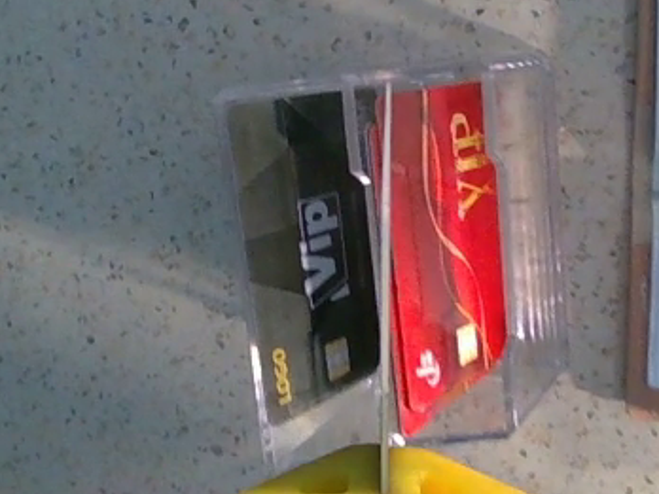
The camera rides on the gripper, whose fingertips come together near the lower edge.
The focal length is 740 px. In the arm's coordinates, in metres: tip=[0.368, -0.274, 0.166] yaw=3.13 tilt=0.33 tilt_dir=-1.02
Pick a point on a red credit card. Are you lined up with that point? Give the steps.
Red credit card: at (447, 288)
Going straight down, the gripper lands at: (464, 265)
Offset right in the image: about -0.004 m
Offset up in the image: about -0.006 m
Image right, in the arm's axes = (cos(yaw), sin(yaw)) = (cos(3.13), sin(3.13)) = (-1.000, 0.012)
Image up, in the arm's axes = (-sin(yaw), cos(yaw)) = (-0.012, -1.000)
Move = offset right * image right + offset up * image up = -0.004 * (-1.000, 0.012) + (-0.006) * (-0.012, -1.000) = (0.004, 0.006) m
New position = tip + move = (0.368, -0.274) + (0.004, 0.006) = (0.372, -0.268) m
Length of the move = sqrt(0.004^2 + 0.006^2) = 0.007 m
Lined up (within 0.02 m)? 0.007 < 0.02, so yes
